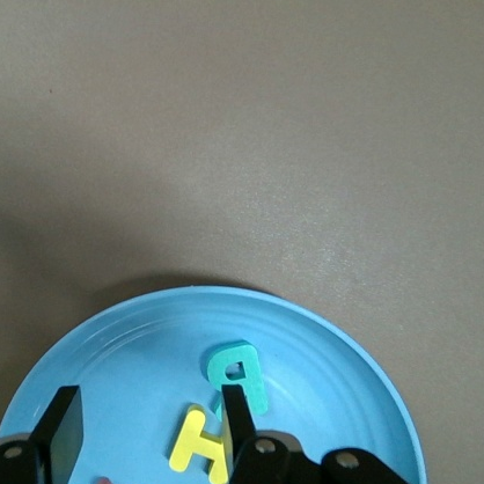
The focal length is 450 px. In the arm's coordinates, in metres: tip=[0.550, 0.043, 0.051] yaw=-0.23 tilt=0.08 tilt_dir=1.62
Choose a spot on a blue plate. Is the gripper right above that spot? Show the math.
Blue plate: pixel (136, 359)
Going straight down, the gripper lands at: (159, 363)
Error right in the image ≈ -0.011 m
Error up in the image ≈ 0.003 m
Image right, in the arm's axes = (cos(yaw), sin(yaw)) = (cos(-0.23), sin(-0.23)) = (0.974, -0.228)
Image up, in the arm's axes = (-sin(yaw), cos(yaw)) = (0.228, 0.974)
Move = error right · image right + error up · image up = -0.011 · (0.974, -0.228) + 0.003 · (0.228, 0.974) = (-0.010, 0.005) m
Goal = tip + move = (0.550, 0.043) + (-0.010, 0.005) = (0.540, 0.048) m
Distance to move = √((-0.010)² + 0.005²) = 0.011 m
Lined up (within 0.02 m)? 0.011 < 0.02, so yes
